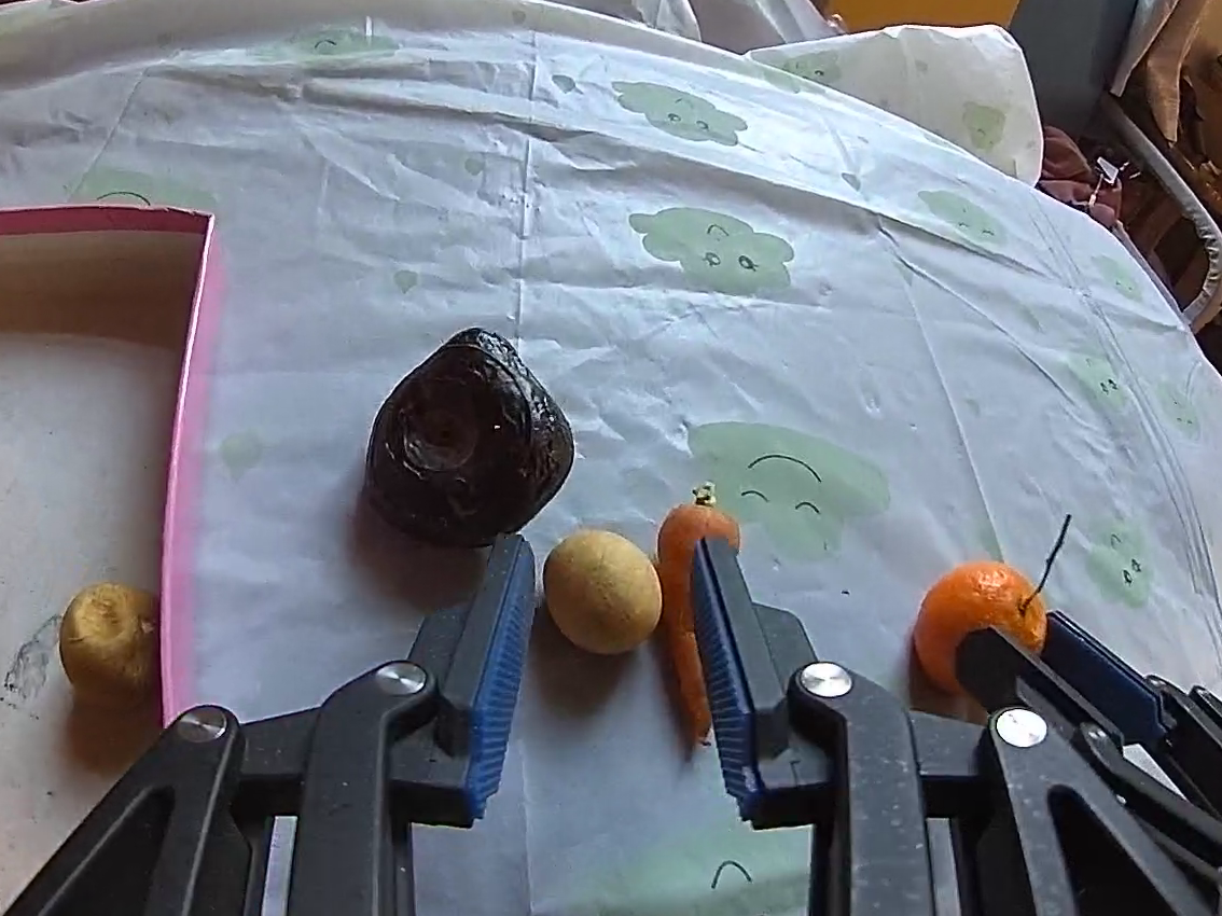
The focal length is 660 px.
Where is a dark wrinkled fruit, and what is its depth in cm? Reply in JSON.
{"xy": [468, 455], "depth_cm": 14.1}
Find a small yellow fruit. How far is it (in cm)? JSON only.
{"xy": [602, 590], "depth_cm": 13.7}
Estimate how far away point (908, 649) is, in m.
0.169
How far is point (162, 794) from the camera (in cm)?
4.7
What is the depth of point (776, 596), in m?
0.169
